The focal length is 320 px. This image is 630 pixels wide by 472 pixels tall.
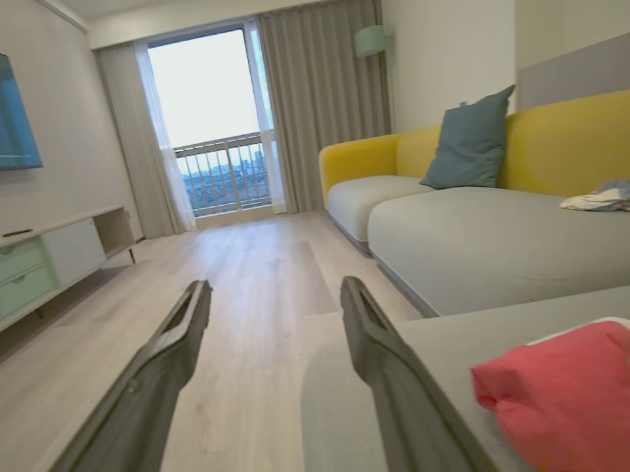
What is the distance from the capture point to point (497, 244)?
0.848 metres

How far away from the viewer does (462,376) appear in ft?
1.281

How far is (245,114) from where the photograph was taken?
3696 mm

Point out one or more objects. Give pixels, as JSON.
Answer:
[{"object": "red garment", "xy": [572, 400]}]

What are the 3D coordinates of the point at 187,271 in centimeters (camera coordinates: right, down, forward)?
(-87.5, 24.8, 215.3)

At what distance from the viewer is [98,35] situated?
9.887 feet

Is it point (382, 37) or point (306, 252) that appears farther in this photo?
point (382, 37)

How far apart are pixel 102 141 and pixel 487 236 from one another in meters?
3.370

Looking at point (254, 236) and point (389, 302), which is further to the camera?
point (254, 236)

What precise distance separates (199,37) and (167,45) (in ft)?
1.227

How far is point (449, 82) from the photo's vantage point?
8.277 feet

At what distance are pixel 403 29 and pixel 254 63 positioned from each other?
1548 millimetres

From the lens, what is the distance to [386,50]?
141.11 inches

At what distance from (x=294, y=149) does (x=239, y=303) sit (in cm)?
251.0

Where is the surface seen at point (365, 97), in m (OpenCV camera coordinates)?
(0.549, -1.525, 3.677)

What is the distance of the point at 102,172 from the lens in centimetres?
285.0

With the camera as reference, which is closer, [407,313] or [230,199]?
[407,313]

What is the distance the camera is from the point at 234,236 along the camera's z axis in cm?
304.9
